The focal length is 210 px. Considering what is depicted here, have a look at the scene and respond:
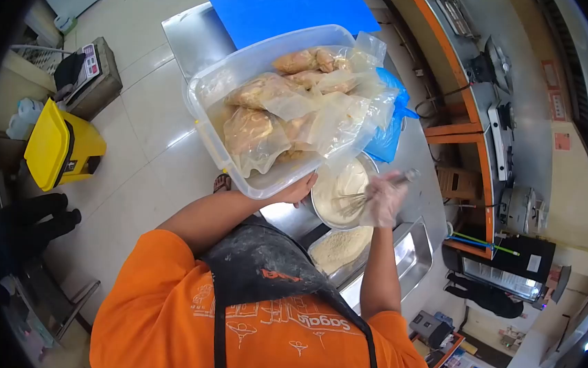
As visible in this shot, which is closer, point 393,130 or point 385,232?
point 385,232

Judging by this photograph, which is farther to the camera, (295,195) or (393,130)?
(393,130)

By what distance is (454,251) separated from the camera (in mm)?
1924

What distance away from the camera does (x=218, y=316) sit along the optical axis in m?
0.17

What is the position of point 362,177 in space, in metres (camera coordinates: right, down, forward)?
(0.212, -0.020, 0.633)

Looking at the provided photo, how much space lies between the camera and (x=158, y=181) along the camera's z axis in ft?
4.22

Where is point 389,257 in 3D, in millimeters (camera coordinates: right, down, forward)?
(212, 165, 424)

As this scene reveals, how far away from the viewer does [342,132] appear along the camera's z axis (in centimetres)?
39.8

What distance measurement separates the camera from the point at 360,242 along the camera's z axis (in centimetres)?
70.0

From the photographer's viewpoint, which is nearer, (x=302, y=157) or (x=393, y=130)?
(x=302, y=157)

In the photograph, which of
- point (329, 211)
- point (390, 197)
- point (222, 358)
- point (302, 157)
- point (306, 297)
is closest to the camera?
point (222, 358)

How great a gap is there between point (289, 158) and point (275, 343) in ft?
1.33

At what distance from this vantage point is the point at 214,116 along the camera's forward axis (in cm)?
55.0

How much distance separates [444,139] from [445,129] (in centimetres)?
21.7

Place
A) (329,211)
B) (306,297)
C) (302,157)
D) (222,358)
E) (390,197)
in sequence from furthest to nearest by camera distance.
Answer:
(329,211) > (302,157) > (390,197) > (306,297) > (222,358)

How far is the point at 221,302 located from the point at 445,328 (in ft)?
10.12

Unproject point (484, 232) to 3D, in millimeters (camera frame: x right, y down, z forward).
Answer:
(1917, 491, 1460)

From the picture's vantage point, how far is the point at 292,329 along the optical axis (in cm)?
19.8

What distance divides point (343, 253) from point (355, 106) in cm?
49.0

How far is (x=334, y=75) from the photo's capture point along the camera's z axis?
0.39 metres

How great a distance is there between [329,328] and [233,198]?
0.936ft

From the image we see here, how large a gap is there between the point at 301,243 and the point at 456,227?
2.63m

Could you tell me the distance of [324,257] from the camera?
2.240ft
